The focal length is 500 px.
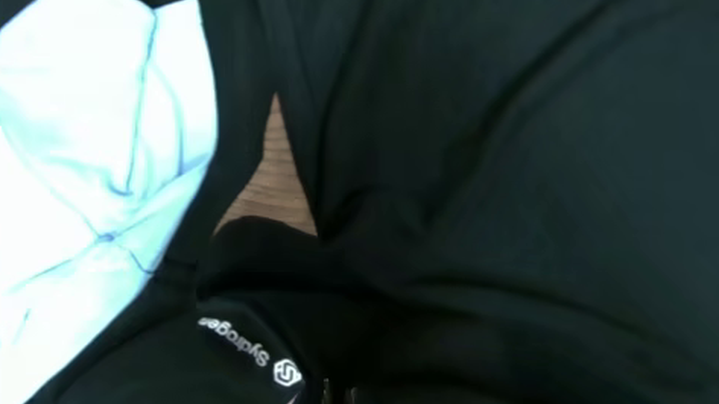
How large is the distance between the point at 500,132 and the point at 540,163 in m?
0.031

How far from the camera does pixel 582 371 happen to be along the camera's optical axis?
315 millimetres

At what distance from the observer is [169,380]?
31.9 centimetres

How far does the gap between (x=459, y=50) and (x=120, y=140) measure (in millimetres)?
216

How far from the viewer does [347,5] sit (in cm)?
30.5

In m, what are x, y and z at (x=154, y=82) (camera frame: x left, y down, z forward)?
(0.126, -0.073, 0.302)

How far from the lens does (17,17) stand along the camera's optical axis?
0.996 ft

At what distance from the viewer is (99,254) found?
1.026ft

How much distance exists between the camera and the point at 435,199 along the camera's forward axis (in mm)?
312

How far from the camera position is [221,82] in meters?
0.304

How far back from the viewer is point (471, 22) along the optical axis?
302mm

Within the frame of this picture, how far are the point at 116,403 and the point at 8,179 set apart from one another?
163 millimetres

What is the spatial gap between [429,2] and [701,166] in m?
0.191

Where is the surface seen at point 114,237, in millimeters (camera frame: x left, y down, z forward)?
(158, 23, 312)

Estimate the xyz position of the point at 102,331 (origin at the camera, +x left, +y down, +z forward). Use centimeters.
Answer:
(17.1, 8.7, 31.8)

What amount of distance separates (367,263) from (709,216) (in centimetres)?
21.1

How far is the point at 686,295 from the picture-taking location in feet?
1.013

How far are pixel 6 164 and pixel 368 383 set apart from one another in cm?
27.3
